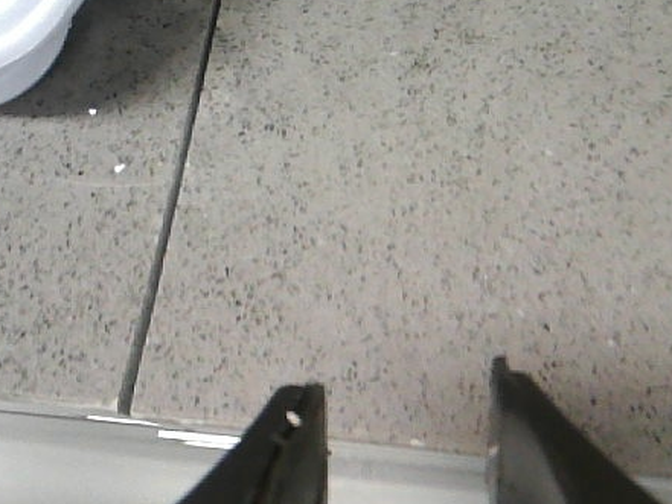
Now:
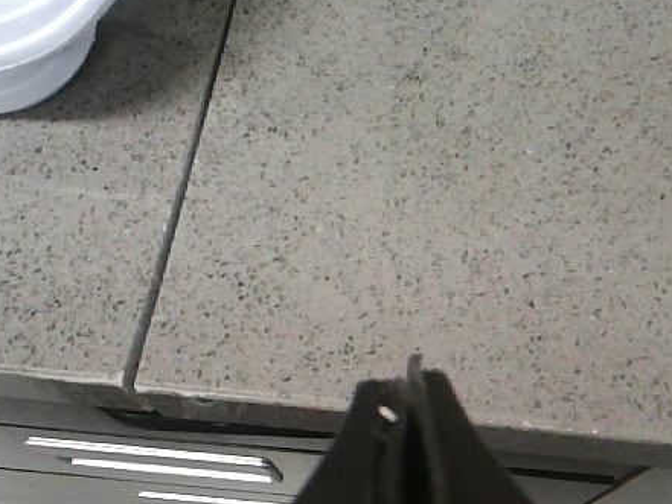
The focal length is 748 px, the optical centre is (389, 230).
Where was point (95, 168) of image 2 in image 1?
[80, 172]
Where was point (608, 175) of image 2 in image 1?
[634, 181]
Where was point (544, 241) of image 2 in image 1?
[562, 256]
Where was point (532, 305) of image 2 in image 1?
[547, 327]
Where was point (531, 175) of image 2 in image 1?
[549, 180]
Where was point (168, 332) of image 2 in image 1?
[163, 356]
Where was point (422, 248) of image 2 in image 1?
[431, 264]
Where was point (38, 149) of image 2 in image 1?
[19, 151]
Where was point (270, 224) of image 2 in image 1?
[268, 236]
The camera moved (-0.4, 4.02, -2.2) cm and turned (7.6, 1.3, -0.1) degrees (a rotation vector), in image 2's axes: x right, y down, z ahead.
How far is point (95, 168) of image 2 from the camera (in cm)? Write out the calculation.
In image 1: (80, 172)
Lens distortion: small
Corrected for the turn = (80, 172) rotated by (-7.6, -1.3, 0.1) degrees = (60, 271)
Disparity in y = 271 - 168 = 103 px
Pixels from centre = 271 - 230 = 41 px
Depth = (focal length * move down - pixels from centre * move ahead) / disparity = (748 * 4.02 - 41 * (-2.2)) / 103 = (3006.96 - (-90.2)) / 103 = 3097.16 / 103 = 30.1 cm
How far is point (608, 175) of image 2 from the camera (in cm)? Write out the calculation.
In image 1: (634, 181)
Lens distortion: small
Corrected for the turn = (634, 181) rotated by (-7.6, -1.3, 0.1) degrees = (615, 281)
Disparity in y = 281 - 175 = 106 px
Pixels from centre = 281 - 230 = 51 px
Depth = (focal length * move down - pixels from centre * move ahead) / disparity = (748 * 4.02 - 51 * (-2.2)) / 106 = (3006.96 - (-112.2)) / 106 = 3119.16 / 106 = 29.4 cm
